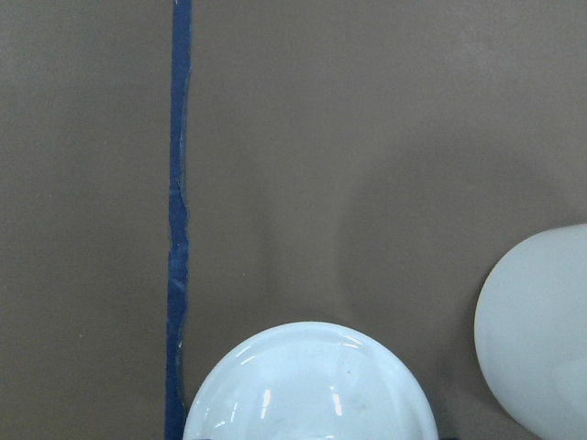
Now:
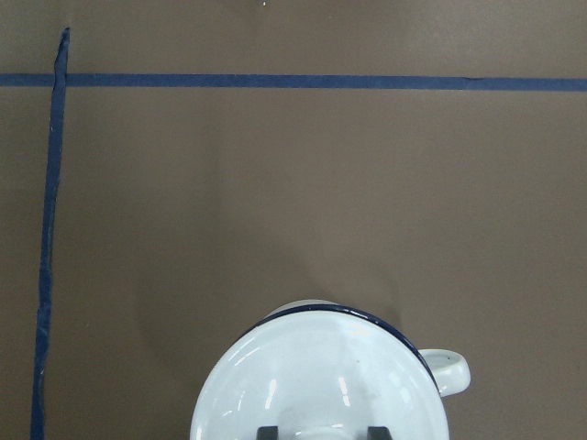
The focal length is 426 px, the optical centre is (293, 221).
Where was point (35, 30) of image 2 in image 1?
out of view
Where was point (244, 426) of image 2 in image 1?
moved
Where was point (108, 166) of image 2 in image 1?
[260, 50]
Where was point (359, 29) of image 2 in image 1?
out of view
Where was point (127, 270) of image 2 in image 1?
[296, 194]
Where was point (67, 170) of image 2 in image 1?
[201, 56]
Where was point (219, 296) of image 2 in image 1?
[431, 226]
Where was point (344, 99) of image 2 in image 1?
out of view
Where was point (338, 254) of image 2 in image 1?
out of view
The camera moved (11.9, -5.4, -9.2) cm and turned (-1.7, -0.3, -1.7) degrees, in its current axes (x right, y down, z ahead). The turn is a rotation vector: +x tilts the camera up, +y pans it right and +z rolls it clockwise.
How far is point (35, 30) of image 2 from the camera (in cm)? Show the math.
Same point in image 1: out of view, so can't triangulate
Estimated depth ≈ 31.3 cm
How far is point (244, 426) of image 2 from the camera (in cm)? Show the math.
Same point in image 1: it moved, so can't triangulate
Estimated depth ≈ 18.0 cm
